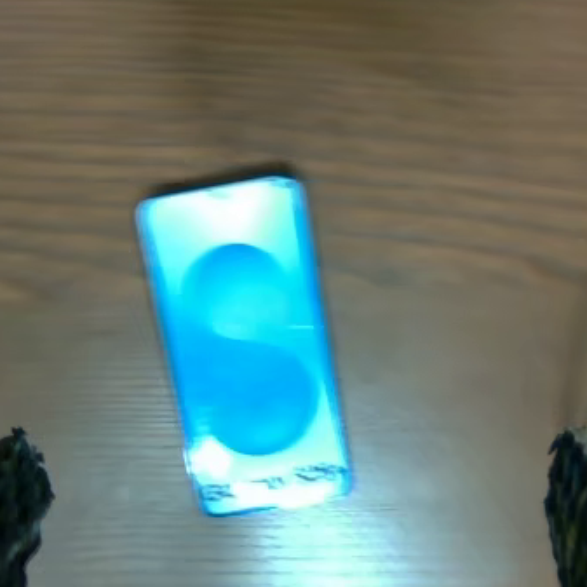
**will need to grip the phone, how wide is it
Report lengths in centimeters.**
7.4

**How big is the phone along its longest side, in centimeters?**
15.9

